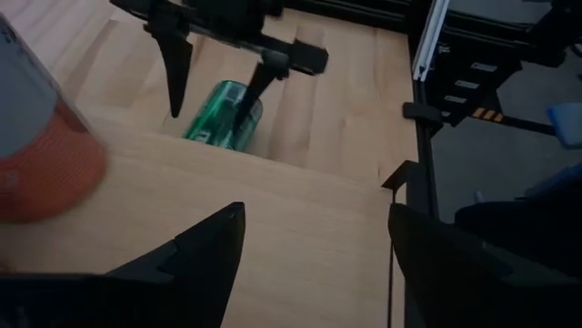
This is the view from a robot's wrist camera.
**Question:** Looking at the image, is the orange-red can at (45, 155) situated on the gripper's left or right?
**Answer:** Left

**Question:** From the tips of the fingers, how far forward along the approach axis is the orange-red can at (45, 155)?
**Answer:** 25 mm

